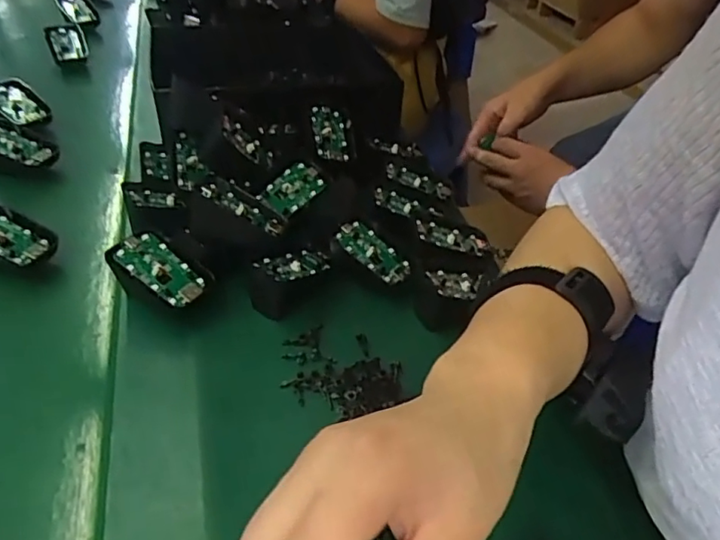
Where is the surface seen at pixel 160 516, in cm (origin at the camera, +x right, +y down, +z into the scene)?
(-10.2, 12.7, 30.2)

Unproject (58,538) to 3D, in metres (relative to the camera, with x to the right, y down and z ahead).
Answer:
(-0.153, 0.137, 0.299)

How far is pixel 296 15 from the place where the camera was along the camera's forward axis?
0.908 meters

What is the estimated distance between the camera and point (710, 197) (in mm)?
245

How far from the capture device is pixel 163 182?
498mm

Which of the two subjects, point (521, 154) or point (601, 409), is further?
point (521, 154)

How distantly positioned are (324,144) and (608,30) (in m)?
0.504

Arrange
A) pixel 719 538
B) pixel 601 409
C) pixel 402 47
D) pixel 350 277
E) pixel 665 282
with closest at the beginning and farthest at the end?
pixel 719 538 < pixel 601 409 < pixel 665 282 < pixel 350 277 < pixel 402 47

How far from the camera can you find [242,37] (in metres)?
0.706

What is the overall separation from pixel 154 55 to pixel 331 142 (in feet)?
0.951

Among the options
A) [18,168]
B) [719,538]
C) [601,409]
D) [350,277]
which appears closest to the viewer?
[719,538]

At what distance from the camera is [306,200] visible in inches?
18.64

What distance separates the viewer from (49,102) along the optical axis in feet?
2.092

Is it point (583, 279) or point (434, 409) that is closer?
point (434, 409)

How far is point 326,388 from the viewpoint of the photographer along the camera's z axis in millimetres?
372

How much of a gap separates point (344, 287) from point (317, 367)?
0.236 feet

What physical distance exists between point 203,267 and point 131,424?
11.9cm

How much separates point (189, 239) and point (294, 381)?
13.0 cm

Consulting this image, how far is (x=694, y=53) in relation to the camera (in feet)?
0.840

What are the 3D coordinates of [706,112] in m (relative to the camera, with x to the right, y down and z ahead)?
(0.146, -0.066, 0.237)

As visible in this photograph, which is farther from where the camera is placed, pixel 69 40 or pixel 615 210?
pixel 69 40

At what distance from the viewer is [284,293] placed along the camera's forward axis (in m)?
0.428

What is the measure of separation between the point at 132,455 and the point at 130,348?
0.075 meters
